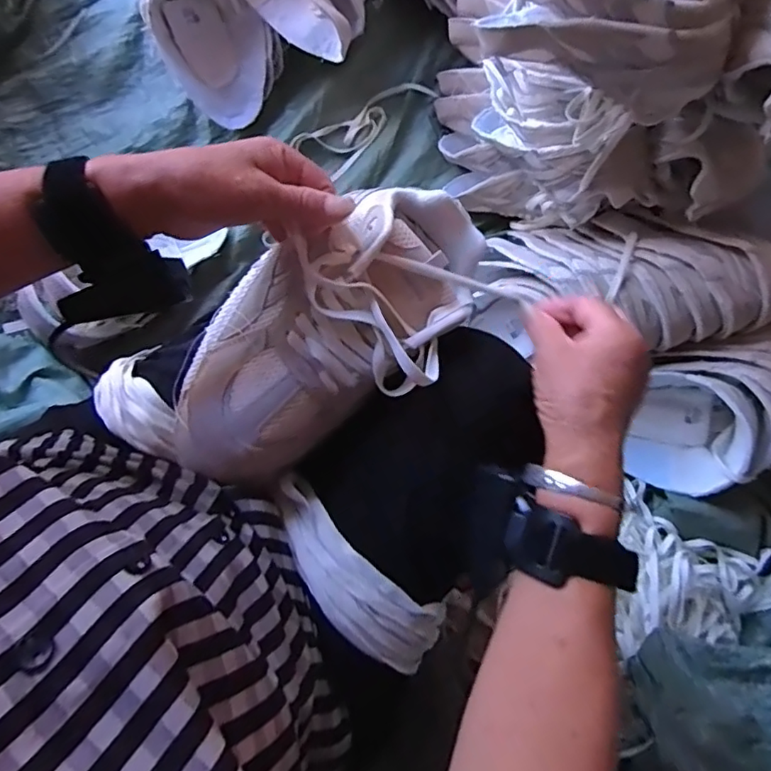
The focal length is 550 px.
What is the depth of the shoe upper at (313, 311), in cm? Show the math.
Opposite edges: (174, 441), (485, 240)
Physical span ≈ 25.6 cm
Span in pixels = sqrt((485 - 174)^2 + (441 - 240)^2) = 370 px
Depth = focal length * physical span / span in pixels = 550 * 25.6 / 370 = 38.1 cm
